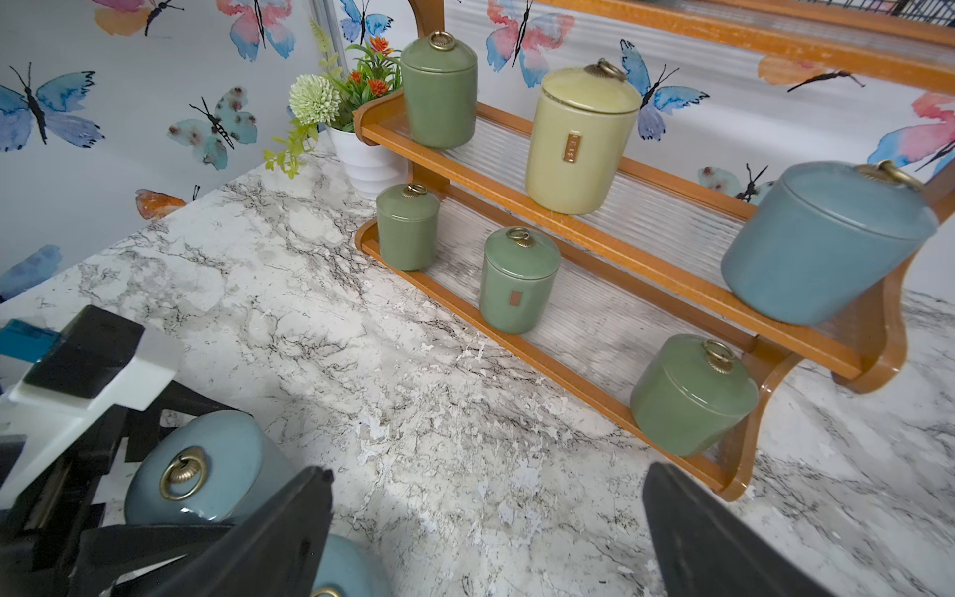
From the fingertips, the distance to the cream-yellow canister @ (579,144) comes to 0.23 meters.
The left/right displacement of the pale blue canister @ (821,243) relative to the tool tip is 0.19 meters right.
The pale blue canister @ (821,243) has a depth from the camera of 0.19 meters.
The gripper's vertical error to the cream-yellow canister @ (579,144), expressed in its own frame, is 0.07 meters up.
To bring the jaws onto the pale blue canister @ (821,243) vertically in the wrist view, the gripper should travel 0.03 meters up.
